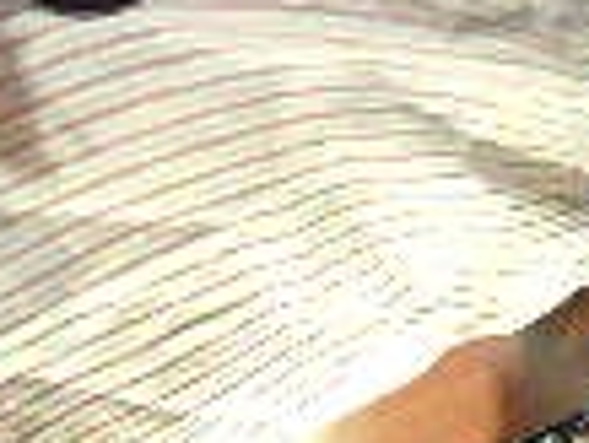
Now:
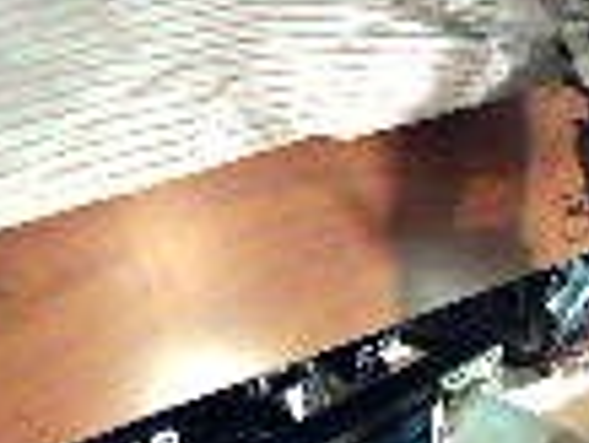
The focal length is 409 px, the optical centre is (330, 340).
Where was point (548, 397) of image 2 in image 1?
out of view
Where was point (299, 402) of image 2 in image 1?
hidden
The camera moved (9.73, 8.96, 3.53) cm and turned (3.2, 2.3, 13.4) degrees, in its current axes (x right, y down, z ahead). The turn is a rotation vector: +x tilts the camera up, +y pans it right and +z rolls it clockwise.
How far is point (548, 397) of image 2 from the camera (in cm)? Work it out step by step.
Match in image 1: out of view, so can't triangulate
Estimated depth ≈ 87.7 cm
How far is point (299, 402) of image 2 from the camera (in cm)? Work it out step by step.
Match in image 1: hidden, so can't triangulate
Estimated depth ≈ 80.0 cm
